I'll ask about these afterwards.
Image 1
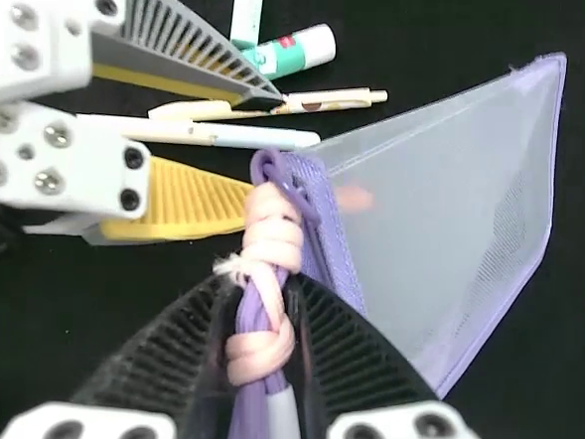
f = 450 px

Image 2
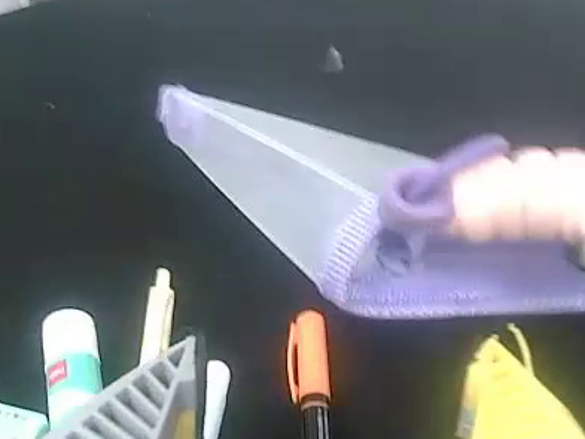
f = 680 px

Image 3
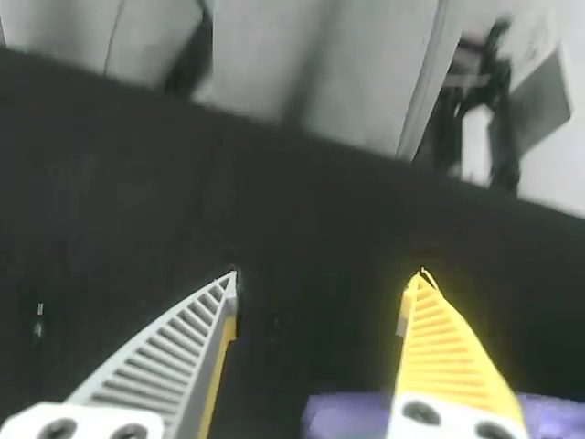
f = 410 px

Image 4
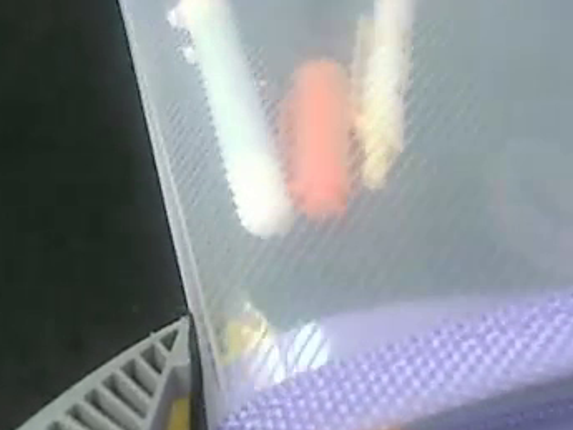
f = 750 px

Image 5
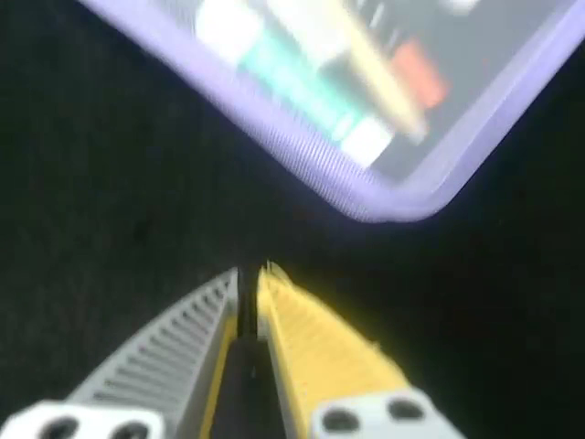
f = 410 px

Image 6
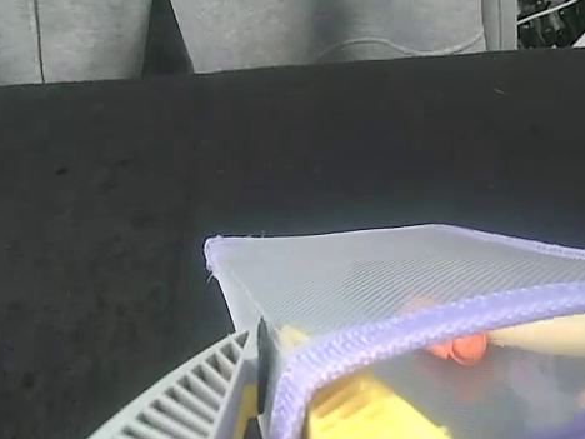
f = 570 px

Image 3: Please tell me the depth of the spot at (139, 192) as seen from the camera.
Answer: It's 16.1 inches away.
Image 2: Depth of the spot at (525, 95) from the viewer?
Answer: That's 19.4 inches.
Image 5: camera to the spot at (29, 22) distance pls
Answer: Estimated at 6.5 inches.
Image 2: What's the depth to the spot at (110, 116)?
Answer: It's 16.9 inches away.
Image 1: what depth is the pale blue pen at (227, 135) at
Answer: Depth: 10.1 inches.
